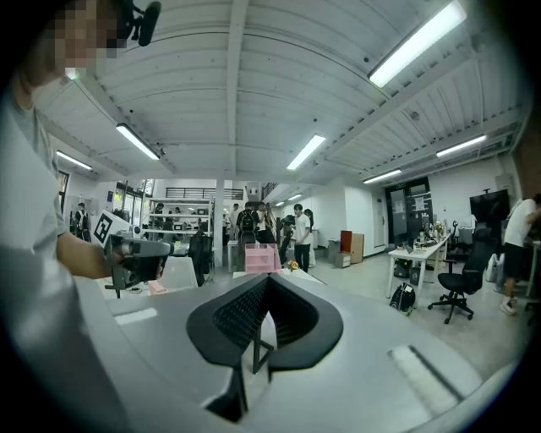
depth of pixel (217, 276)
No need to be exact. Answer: 2.8 metres
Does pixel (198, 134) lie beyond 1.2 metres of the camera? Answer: yes
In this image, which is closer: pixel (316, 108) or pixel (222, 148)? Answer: pixel (316, 108)
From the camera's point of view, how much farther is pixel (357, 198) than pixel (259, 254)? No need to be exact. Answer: 2.7 metres
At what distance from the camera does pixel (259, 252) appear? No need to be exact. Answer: 1.1 metres
